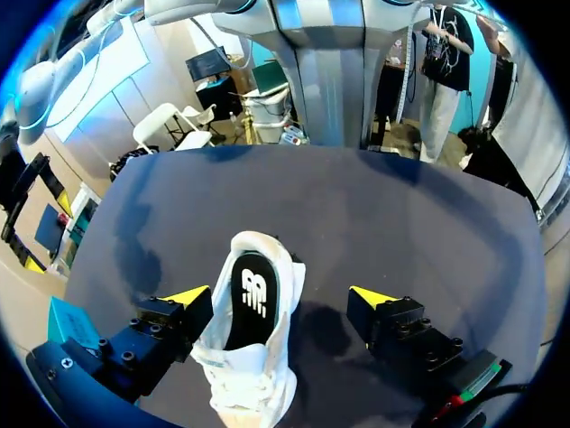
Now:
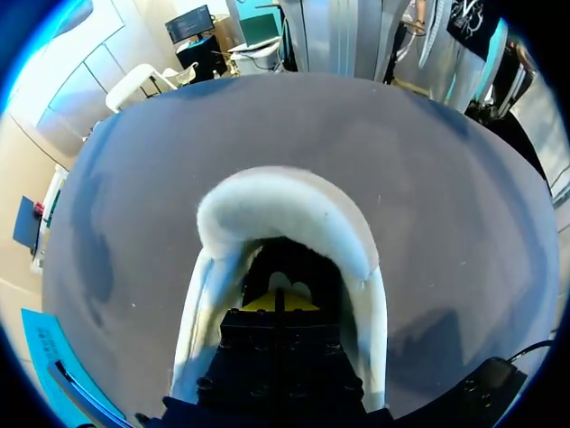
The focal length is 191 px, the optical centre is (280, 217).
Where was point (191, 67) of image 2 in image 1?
[210, 108]
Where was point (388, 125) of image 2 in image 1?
[343, 187]
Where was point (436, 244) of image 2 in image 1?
[361, 263]
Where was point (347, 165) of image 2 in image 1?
[308, 218]
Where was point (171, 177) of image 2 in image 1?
[206, 220]
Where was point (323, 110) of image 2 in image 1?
[300, 179]
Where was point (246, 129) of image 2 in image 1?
[252, 193]
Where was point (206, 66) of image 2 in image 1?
[223, 107]
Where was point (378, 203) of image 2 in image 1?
[323, 240]
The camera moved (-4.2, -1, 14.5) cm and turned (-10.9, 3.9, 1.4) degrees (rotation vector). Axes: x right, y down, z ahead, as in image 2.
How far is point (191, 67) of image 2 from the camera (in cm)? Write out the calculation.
In image 1: (210, 108)
Lens distortion: too large to triangulate
Depth ~ 111.3 cm
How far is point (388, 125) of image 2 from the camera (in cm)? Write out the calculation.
In image 1: (343, 187)
Lens distortion: too large to triangulate
Depth ~ 19.1 cm
